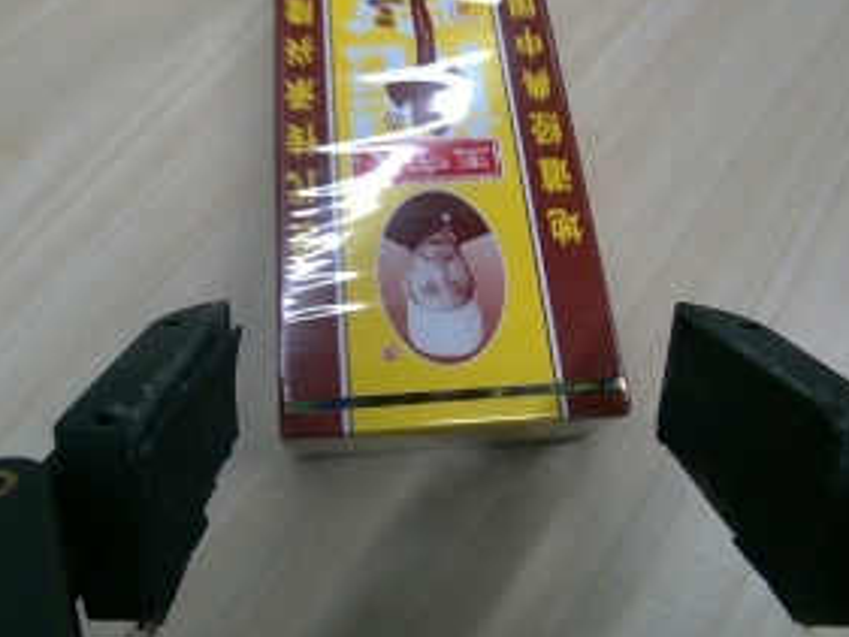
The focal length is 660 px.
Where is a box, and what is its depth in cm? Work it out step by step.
Pixel: (448, 324)
Edge pixels: (280, 198), (585, 191)
Apparent size = √((585 - 280)² + (198 - 191)²) = 305 px
Physical size ≈ 5.8 cm
Distance from the camera = focal length · physical size / apparent size = 660 · 5.8 / 305 = 12.6 cm
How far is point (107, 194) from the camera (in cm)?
14.9
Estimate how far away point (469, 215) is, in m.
0.12
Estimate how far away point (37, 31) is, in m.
0.17
